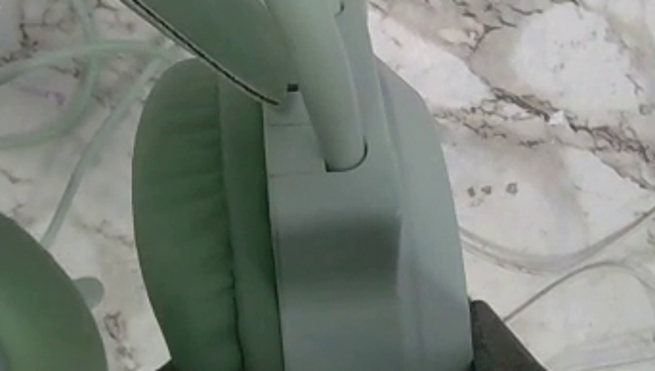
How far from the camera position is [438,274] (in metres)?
0.11

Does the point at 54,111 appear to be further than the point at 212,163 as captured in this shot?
Yes

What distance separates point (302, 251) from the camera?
0.323 ft

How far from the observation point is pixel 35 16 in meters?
0.32

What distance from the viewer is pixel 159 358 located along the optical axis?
37.3 cm

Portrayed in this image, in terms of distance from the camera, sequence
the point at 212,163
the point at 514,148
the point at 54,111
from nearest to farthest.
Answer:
the point at 212,163 < the point at 54,111 < the point at 514,148

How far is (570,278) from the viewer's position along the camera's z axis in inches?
15.50

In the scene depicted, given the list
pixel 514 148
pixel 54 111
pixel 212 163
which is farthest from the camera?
pixel 514 148

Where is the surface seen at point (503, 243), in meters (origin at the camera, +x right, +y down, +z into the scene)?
(0.083, 0.027, 0.382)

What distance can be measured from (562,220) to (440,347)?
292 mm

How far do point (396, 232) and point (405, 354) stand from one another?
0.053 ft

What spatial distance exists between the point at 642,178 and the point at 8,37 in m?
0.28

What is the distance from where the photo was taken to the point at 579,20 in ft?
1.17

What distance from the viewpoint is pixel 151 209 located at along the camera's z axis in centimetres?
11.2

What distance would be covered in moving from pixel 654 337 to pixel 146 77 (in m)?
0.28

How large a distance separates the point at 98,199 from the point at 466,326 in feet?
0.86

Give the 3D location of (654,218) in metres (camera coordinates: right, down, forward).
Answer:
(0.159, 0.016, 0.391)

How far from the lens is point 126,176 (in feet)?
1.14

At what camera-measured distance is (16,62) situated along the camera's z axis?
12.91 inches

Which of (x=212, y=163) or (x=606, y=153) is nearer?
(x=212, y=163)

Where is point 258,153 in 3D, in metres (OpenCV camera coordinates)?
(-0.008, -0.004, 0.106)

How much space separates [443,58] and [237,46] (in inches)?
10.41
